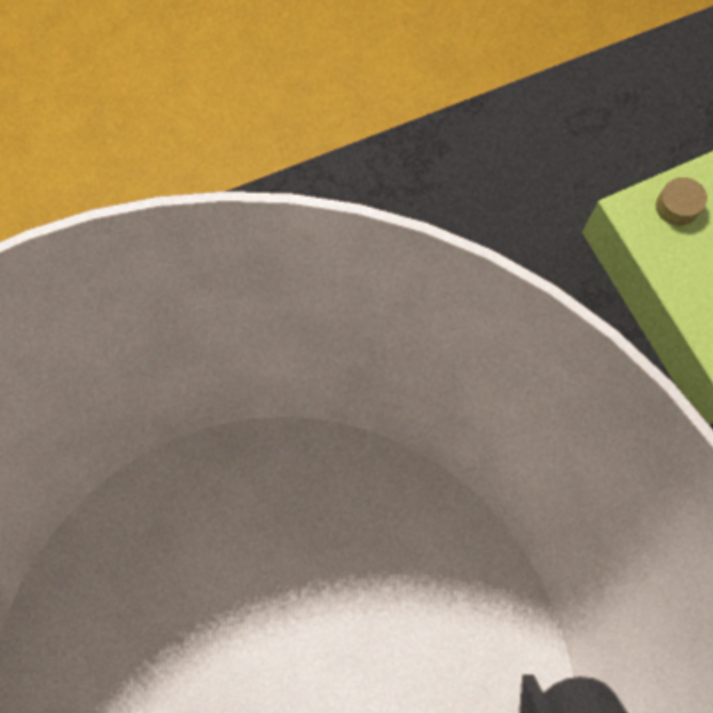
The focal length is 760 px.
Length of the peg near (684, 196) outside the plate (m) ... 0.007 metres
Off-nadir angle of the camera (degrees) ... 21 deg
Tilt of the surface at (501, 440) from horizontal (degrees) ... 80 deg
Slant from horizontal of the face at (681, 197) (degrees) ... 0 deg
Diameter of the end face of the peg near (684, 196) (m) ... 0.016 metres
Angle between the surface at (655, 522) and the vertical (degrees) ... 3 deg
